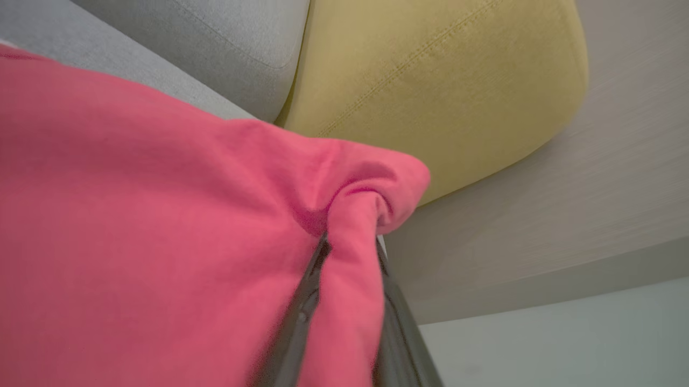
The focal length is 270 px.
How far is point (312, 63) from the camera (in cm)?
46.3
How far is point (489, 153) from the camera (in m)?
0.416
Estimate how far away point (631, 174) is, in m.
0.349
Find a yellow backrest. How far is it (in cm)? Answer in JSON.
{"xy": [430, 80], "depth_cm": 32.5}
